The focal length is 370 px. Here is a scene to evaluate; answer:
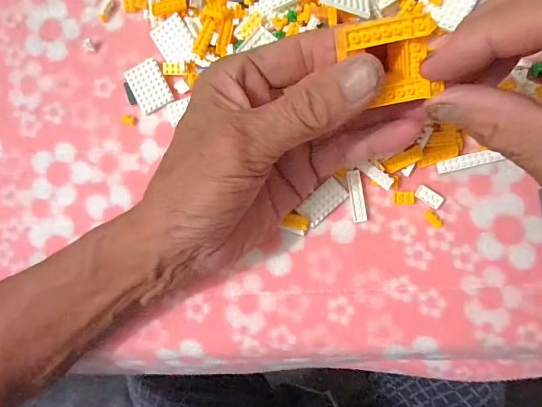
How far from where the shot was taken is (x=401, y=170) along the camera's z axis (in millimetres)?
231

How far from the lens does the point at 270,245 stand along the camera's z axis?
0.784 ft

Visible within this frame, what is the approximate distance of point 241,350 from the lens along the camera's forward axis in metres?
0.239

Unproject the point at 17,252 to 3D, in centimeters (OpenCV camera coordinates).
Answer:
(-17.7, 3.4, 26.2)

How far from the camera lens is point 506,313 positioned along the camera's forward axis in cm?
22.2

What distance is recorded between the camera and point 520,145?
136mm

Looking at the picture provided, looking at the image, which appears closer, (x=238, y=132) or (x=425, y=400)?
(x=238, y=132)

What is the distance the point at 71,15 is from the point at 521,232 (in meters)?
0.337

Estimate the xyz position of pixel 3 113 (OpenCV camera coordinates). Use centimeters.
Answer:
(-19.4, -6.5, 27.2)

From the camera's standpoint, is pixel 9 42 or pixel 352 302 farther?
pixel 9 42

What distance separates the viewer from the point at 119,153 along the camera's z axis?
0.851ft

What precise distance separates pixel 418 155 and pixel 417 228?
0.044 m

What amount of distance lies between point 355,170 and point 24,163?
0.232 m

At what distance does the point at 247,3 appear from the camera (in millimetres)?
251

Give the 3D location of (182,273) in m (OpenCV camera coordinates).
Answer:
(-0.045, 0.035, 0.190)

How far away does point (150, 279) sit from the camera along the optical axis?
0.607 feet

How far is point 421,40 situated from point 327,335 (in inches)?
6.68

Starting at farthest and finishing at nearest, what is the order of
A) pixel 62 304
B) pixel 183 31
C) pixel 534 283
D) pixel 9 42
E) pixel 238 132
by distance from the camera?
pixel 9 42 → pixel 183 31 → pixel 534 283 → pixel 62 304 → pixel 238 132

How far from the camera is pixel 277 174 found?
20.1cm

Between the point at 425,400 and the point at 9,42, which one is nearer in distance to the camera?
the point at 9,42

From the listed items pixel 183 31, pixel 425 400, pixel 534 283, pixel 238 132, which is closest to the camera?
pixel 238 132

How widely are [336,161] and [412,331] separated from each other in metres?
0.113

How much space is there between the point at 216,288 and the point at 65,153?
14.4 cm
